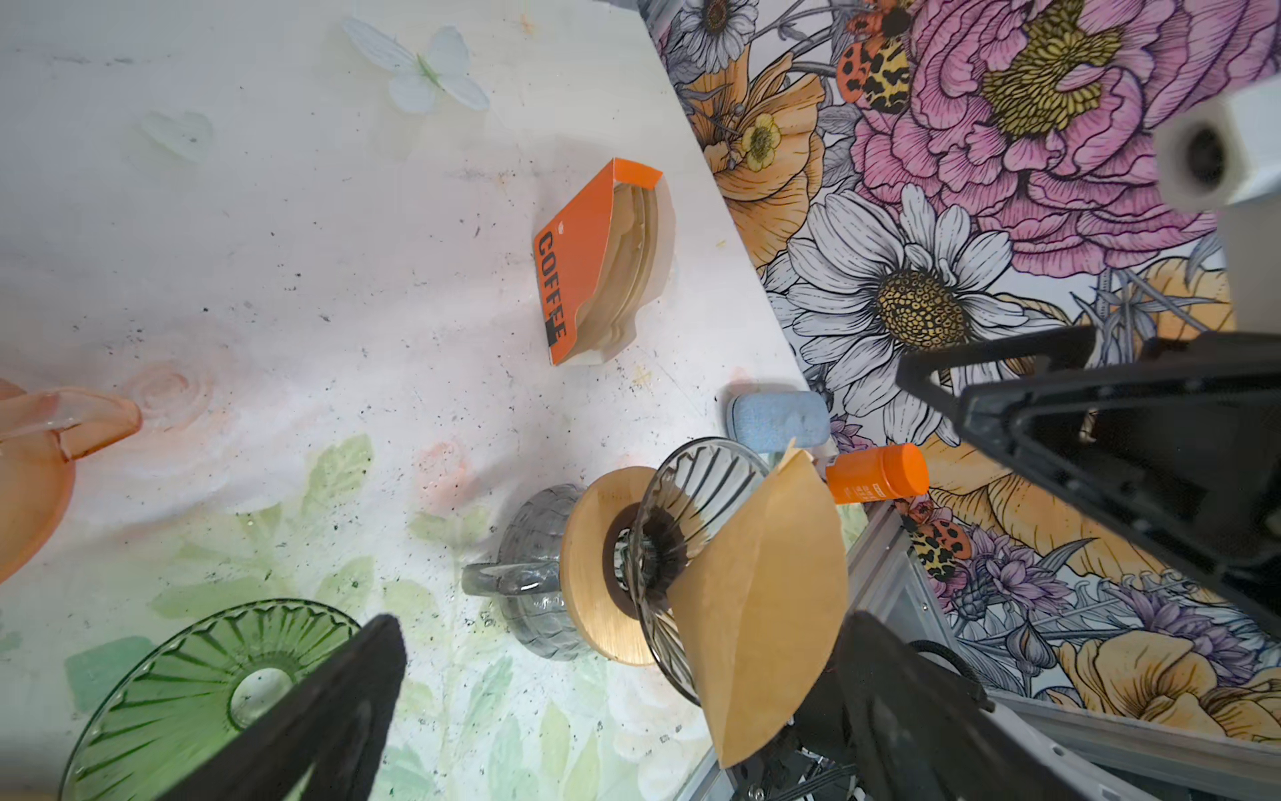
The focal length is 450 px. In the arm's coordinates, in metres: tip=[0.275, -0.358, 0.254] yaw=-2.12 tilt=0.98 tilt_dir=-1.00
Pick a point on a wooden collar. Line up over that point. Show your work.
Wooden collar: pixel (596, 555)
Where the gripper would land: (408, 603)
Error right in the image ≈ 0.070 m
Error up in the image ≈ 0.023 m
Image right, in the arm's axes = (cos(yaw), sin(yaw)) = (cos(-2.12), sin(-2.12)) = (-0.522, -0.853)
Image up, in the arm's axes = (-sin(yaw), cos(yaw)) = (0.853, -0.522)
Move = error right · image right + error up · image up = 0.070 · (-0.522, -0.853) + 0.023 · (0.853, -0.522) = (-0.017, -0.072) m
New position = tip + move = (0.275, -0.358) + (-0.017, -0.072) = (0.258, -0.430) m
Length of the move = √((-0.017)² + (-0.072)²) = 0.074 m
Lined up to begin with (within 0.02 m)? 0.074 ≥ 0.02, so no
